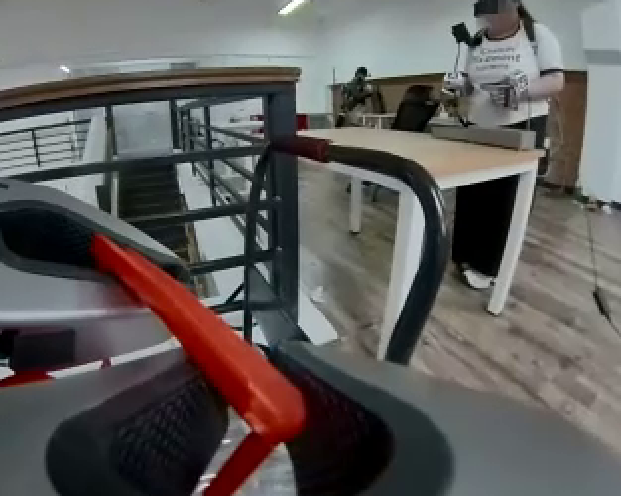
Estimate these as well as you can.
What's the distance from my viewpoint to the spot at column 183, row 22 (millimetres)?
Somewhere near 4414 millimetres.

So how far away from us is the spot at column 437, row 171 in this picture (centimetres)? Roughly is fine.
The camera is 72 centimetres from the spot at column 437, row 171.

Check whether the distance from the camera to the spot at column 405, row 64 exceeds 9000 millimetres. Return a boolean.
false

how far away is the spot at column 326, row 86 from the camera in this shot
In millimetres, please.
Looks like 6166 millimetres.

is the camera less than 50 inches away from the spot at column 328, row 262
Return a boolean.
false

